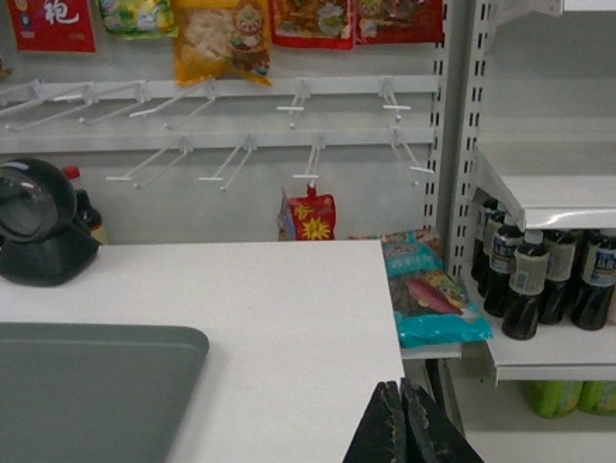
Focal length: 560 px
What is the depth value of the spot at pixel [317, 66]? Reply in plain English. Looks like 1.051 meters.
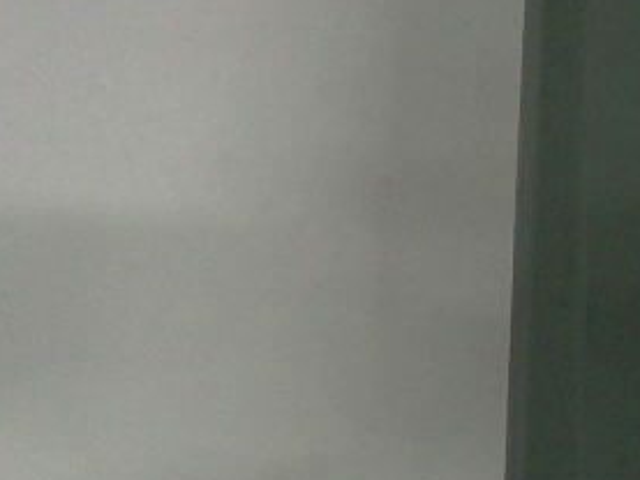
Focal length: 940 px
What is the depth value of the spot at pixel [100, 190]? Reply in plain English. Looks like 0.160 meters.
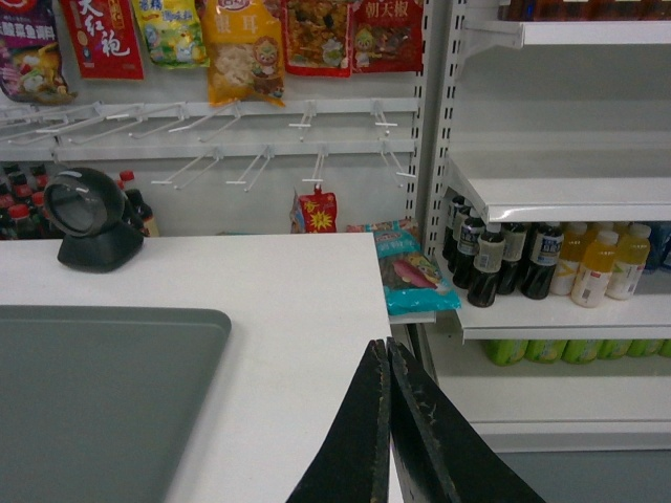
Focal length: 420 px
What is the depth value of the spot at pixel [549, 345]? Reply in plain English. Looks like 1.095 meters.
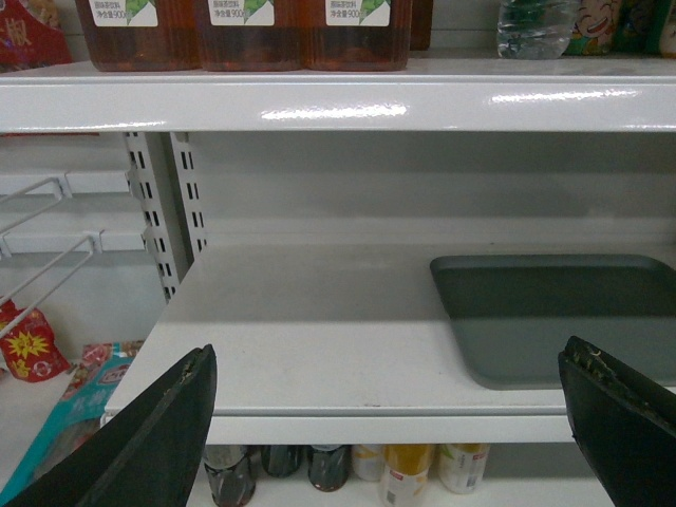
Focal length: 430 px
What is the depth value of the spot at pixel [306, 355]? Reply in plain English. Looks like 0.473 meters.
